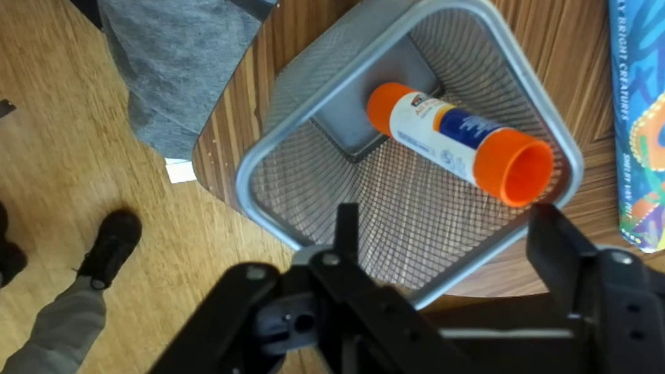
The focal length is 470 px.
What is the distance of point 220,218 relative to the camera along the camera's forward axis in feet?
4.867

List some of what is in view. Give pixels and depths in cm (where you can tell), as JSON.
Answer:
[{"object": "glue stick", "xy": [448, 139], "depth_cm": 18.8}, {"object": "gray mesh cup", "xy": [308, 116]}]

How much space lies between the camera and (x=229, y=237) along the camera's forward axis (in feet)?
4.985

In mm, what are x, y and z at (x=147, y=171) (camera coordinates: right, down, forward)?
(-534, -45, 1388)

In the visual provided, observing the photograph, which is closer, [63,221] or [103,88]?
[103,88]

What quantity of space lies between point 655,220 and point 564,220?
0.729 feet

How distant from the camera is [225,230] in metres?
1.508

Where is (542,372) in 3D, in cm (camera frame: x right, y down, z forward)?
(3.9, 3.4, 8.4)

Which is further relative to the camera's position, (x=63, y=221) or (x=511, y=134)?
(x=63, y=221)

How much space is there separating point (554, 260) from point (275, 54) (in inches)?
6.49

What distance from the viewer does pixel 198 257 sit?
5.075 ft

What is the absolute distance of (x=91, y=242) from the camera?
1.486 m

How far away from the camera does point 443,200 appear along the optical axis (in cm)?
30.4

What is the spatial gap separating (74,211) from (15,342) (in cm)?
58.1

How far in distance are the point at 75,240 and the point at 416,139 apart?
4.993ft

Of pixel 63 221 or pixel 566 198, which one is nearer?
pixel 566 198

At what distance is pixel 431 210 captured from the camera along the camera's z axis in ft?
1.011

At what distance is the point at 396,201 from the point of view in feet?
0.983
